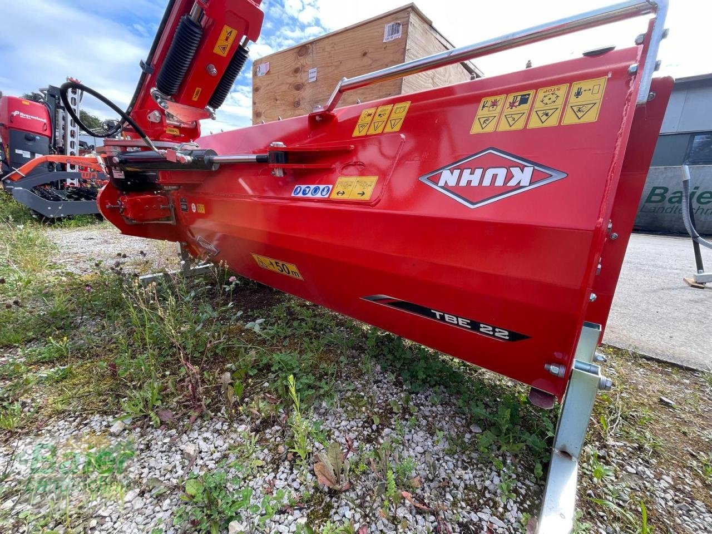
What is the depth value of the red painted steel panel at pixel <445, 218>? I need it in cm. Answer: About 95.1 centimetres.
